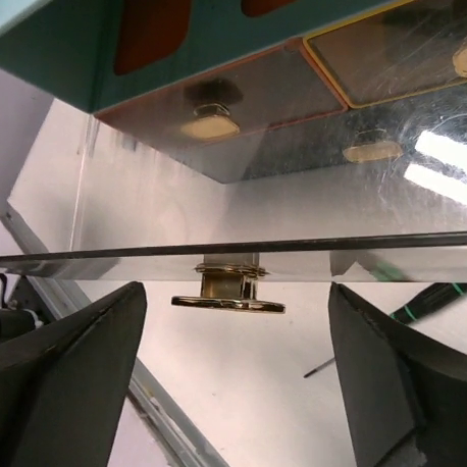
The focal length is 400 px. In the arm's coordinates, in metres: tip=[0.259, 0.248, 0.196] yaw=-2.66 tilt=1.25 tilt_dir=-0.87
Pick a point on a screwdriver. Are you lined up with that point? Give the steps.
Screwdriver: pixel (437, 296)
Spot straight below the gripper: (236, 293)
Offset right in the picture ≈ 0.045 m
Offset up in the picture ≈ 0.021 m
Picture right, in the arm's axes = (cos(yaw), sin(yaw)) = (cos(-2.66), sin(-2.66)) = (-0.886, -0.463)
Picture up, in the arm's axes = (-sin(yaw), cos(yaw)) = (0.463, -0.886)
Move = offset right × picture right + offset up × picture up = 0.045 × (-0.886, -0.463) + 0.021 × (0.463, -0.886) = (-0.030, -0.039) m
New position = tip + move = (0.259, 0.248) + (-0.030, -0.039) = (0.229, 0.209) m
Distance to move = √((-0.030)² + (-0.039)²) = 0.049 m
Lined up (within 0.02 m)? 0.049 ≥ 0.02, so no
